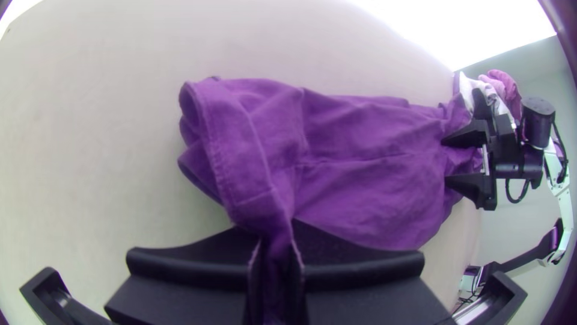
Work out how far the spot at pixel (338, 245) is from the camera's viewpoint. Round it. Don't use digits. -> six centimetres
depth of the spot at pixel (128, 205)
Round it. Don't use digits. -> ten centimetres
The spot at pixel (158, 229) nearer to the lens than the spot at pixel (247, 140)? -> no
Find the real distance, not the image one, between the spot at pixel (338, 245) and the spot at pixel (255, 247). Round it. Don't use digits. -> three centimetres
